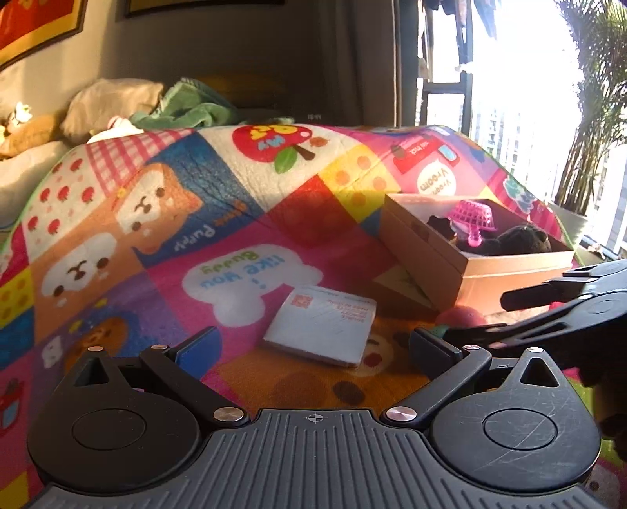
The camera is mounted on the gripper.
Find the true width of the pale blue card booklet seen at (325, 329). 8.0 centimeters
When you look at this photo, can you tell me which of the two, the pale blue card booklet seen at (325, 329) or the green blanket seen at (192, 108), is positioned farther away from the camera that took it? the green blanket
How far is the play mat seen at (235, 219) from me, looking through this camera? 41.4 centimeters
